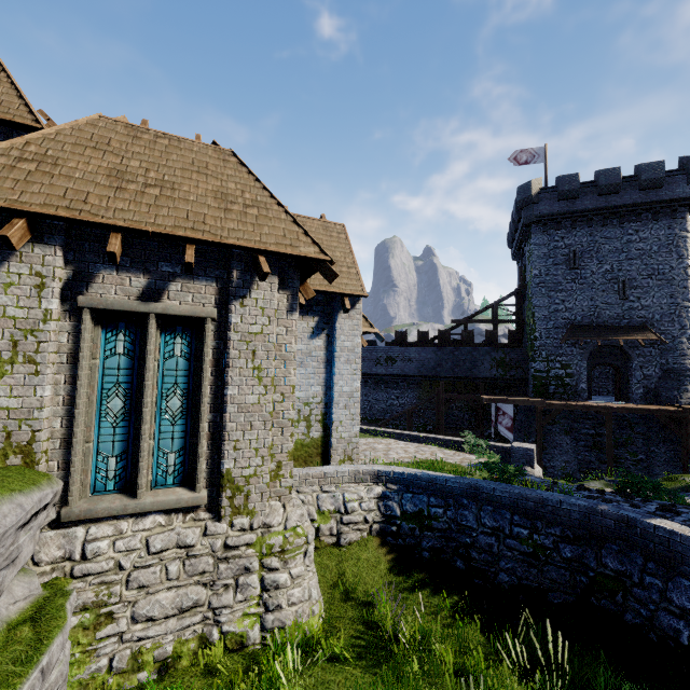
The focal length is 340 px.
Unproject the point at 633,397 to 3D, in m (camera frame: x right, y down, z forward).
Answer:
(20.53, 3.72, 24.56)

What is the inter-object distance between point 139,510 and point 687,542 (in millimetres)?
10061

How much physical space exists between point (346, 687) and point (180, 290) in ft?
25.5

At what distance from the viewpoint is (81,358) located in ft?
20.2

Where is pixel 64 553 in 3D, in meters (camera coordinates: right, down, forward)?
(-4.68, 3.47, 5.75)

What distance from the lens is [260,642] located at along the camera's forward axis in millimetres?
6738

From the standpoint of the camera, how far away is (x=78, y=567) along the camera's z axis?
5.69 metres

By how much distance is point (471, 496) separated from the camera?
8.88 m

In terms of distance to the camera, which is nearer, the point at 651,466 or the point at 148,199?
the point at 148,199

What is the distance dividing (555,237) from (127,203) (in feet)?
97.1

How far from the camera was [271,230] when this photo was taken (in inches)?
302

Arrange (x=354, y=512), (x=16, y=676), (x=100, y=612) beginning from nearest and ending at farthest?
1. (x=16, y=676)
2. (x=100, y=612)
3. (x=354, y=512)

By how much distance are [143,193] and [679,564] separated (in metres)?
12.5

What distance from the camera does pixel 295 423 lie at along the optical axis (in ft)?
35.8

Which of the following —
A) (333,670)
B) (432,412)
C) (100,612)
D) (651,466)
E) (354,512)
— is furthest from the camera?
(432,412)

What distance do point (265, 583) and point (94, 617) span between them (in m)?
2.86

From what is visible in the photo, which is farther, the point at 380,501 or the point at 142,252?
the point at 380,501

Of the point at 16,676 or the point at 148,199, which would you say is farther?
the point at 148,199

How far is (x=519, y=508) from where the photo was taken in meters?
8.29

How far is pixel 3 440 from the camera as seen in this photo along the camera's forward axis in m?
5.62

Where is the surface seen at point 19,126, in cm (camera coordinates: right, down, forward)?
(-756, -508, 802)

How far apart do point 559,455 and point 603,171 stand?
68.9ft

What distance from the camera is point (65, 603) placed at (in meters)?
4.99
